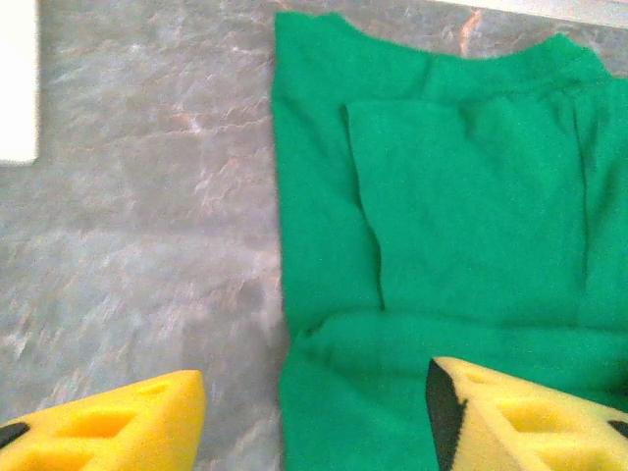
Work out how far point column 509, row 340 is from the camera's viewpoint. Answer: 218 mm.
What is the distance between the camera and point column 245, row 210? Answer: 210 mm.
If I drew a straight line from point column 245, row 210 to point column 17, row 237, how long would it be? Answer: 112 mm.
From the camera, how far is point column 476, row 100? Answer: 238 mm.
